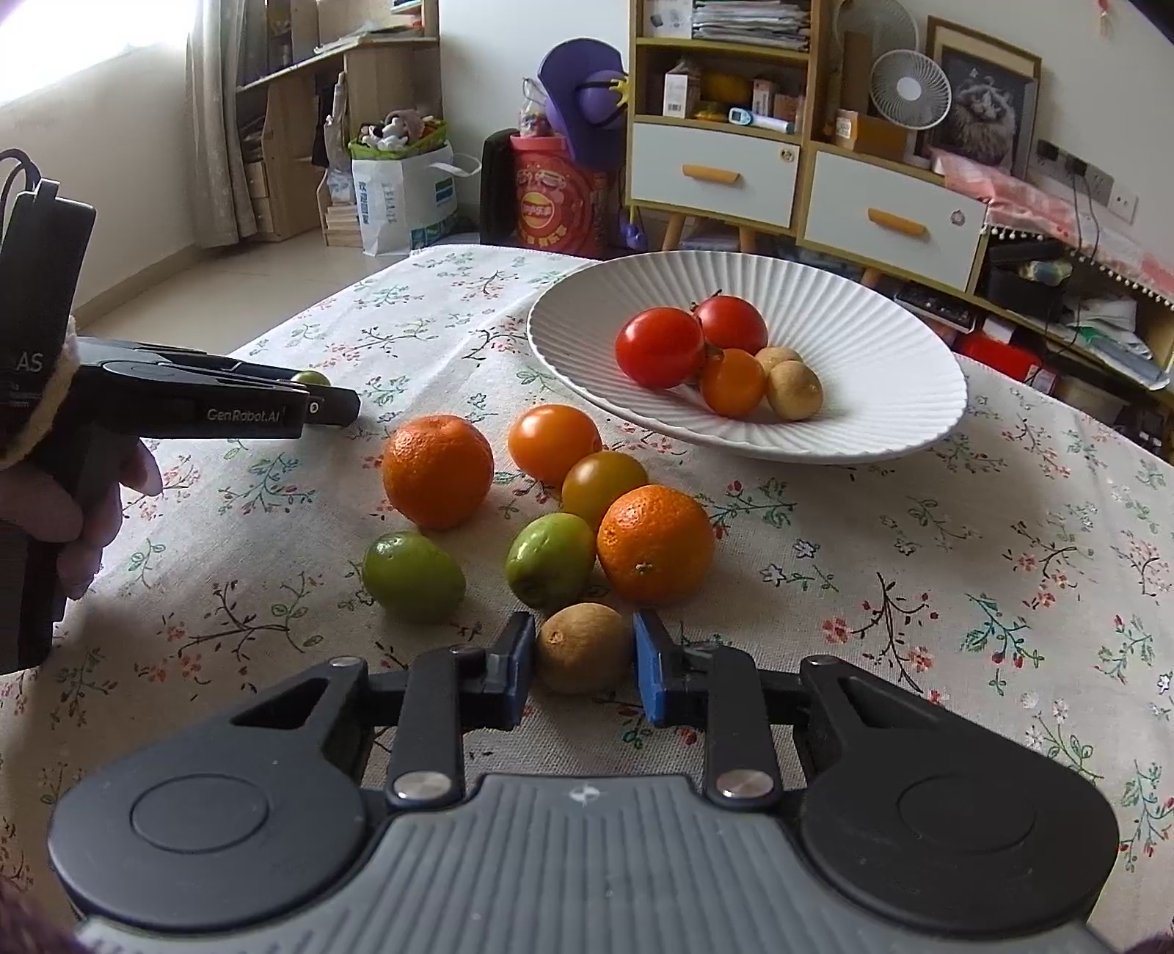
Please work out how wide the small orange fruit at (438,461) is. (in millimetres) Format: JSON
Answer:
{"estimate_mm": 41}
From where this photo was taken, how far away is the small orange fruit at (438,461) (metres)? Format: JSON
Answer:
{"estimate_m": 0.185}
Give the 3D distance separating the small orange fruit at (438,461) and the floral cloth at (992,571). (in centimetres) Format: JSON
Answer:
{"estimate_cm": 22.8}
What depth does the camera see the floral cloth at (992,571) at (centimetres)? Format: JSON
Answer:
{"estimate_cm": 18.2}
